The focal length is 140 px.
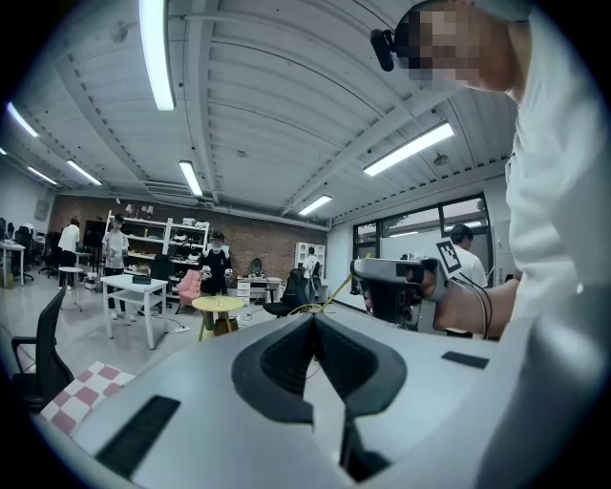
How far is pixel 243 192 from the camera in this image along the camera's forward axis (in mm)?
3467

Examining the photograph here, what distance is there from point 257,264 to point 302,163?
3.08 metres

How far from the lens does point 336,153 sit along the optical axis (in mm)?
2014

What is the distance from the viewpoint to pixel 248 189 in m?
3.31

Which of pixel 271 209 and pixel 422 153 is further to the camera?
pixel 271 209

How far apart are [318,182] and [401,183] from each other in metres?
1.75

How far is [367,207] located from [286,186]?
2.27m

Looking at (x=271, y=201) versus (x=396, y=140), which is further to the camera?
(x=271, y=201)

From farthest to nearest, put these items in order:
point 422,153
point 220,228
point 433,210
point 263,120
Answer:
1. point 220,228
2. point 433,210
3. point 422,153
4. point 263,120

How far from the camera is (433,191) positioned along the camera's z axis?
2252 mm

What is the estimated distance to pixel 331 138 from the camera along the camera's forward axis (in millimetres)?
1747

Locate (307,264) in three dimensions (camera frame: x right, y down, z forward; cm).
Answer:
(-0.6, 56.9, 393.8)

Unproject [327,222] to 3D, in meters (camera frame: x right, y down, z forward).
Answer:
(0.734, -0.796, 5.276)

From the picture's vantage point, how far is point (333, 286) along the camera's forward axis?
483.9cm

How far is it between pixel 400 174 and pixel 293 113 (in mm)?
2124

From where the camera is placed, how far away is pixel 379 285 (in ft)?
0.69

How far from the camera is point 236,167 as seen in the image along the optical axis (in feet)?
8.01
